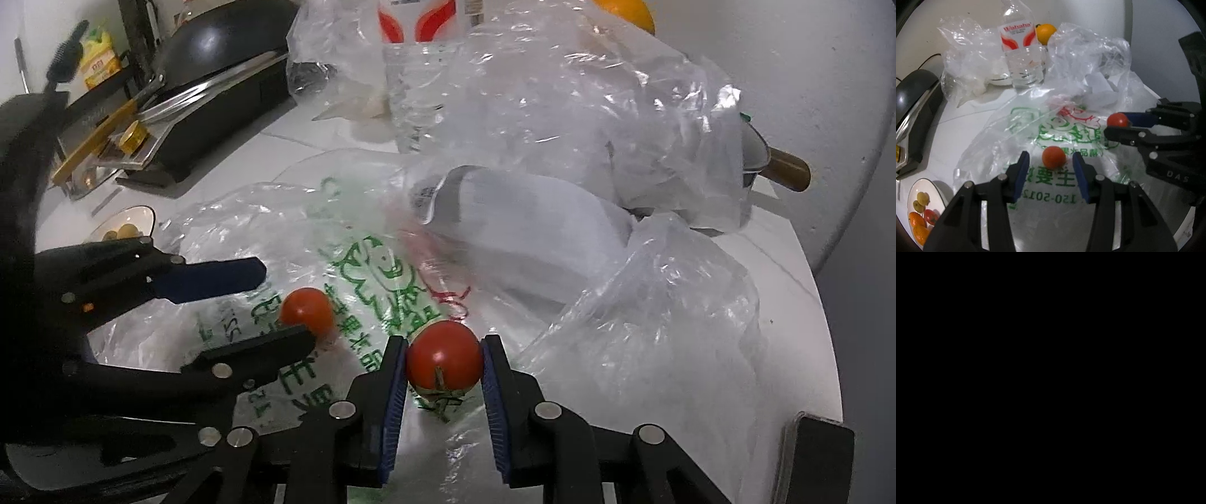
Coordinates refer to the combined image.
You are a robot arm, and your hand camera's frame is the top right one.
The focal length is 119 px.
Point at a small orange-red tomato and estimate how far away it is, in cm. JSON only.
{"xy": [1053, 156], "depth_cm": 12.7}
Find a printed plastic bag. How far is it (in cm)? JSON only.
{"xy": [1060, 184], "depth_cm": 12.6}
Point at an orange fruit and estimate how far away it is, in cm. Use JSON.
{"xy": [1045, 33], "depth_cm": 31.9}
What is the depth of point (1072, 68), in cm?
14.9
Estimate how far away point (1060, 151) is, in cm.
13.1
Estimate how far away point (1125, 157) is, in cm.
13.0
